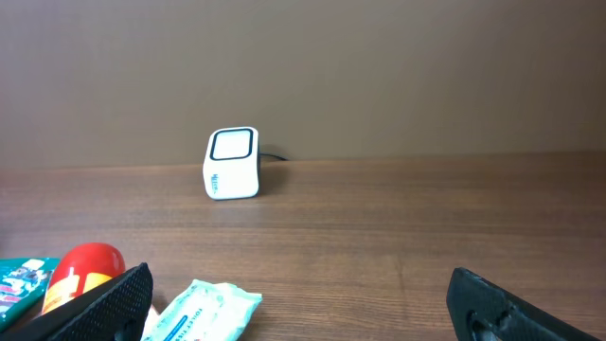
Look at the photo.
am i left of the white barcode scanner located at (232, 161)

no

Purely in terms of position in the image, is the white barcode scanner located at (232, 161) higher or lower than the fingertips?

The white barcode scanner located at (232, 161) is higher in the image.

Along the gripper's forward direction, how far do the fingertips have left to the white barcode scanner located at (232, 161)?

39.5cm or so.

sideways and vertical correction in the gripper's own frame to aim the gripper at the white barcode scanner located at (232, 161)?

It's 11.5cm left and 12.8cm down in the gripper's frame.

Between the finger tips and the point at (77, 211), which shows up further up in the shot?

The point at (77, 211) is further up in the shot.

